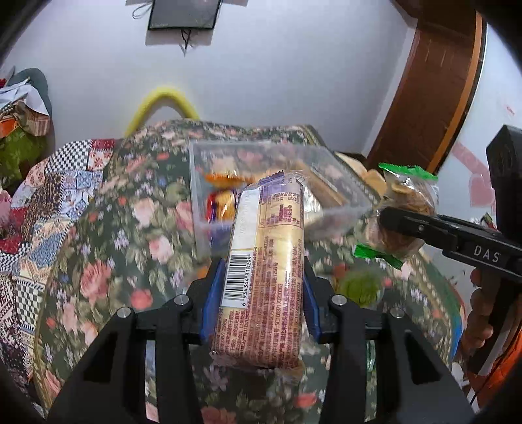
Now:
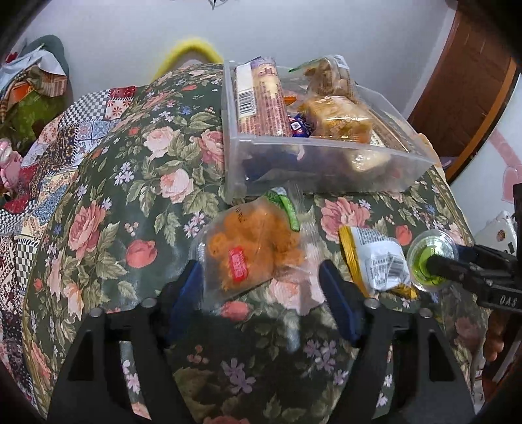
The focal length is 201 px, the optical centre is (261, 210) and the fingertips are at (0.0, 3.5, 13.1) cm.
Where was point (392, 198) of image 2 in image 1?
[332, 242]
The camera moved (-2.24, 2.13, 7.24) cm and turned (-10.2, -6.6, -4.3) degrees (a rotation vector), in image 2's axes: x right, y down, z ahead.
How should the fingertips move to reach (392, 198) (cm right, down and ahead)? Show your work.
Match in image 1: (332, 242)
Lens distortion: too large to triangulate
Depth ≈ 21.2 cm
Right of the camera ≈ 16.4 cm
Down from the camera ≈ -1.5 cm
Offset = (right, down, depth) - fingertips = (16.4, -1.5, 21.2) - (0.0, 3.5, 13.1) = (16.4, -5.0, 8.1) cm
Is that point where the fingertips would close? no
